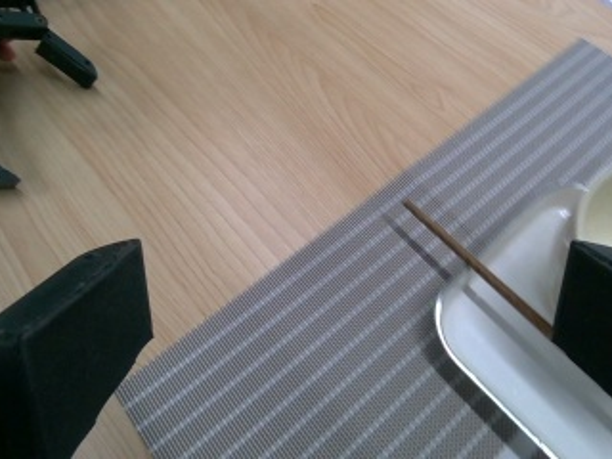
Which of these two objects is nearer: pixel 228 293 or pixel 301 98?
pixel 228 293

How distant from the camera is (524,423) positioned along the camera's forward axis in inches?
8.31

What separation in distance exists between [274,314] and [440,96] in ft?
0.681

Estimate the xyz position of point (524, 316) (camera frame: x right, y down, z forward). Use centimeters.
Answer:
(11.7, 4.6, 21.8)

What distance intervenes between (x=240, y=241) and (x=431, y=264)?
4.65 inches

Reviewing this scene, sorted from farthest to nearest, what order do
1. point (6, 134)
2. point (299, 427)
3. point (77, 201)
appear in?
point (6, 134)
point (77, 201)
point (299, 427)

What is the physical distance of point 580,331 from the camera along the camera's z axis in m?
0.081

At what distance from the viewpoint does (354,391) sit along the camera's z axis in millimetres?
219

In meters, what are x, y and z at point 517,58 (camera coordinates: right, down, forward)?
(0.174, -0.141, 0.336)

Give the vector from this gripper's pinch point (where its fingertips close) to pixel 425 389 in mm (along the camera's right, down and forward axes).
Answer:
(53, 77, 107)

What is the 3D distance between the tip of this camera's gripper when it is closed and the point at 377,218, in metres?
0.158

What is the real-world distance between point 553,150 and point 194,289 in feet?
0.869

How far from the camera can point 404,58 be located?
1.094 feet

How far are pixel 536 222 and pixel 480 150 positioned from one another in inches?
2.52

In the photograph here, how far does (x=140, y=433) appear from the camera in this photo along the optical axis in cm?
20.8

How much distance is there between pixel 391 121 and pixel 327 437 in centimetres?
21.3

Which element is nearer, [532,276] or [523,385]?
[523,385]

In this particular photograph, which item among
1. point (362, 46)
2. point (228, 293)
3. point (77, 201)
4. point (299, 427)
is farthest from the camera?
point (362, 46)

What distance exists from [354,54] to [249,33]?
8.9 cm

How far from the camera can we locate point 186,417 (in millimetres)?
211

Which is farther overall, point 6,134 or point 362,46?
point 362,46

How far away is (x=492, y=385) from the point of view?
0.721 ft

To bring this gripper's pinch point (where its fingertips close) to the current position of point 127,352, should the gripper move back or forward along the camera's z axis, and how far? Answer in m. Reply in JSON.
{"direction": "back", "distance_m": 0.033}

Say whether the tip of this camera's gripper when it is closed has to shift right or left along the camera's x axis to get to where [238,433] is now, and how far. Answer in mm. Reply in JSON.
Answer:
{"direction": "left", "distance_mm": 45}

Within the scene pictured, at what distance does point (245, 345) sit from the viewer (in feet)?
0.751

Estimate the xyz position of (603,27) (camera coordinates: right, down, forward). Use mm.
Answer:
(260, -177, 356)

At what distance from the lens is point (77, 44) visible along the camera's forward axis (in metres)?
0.335
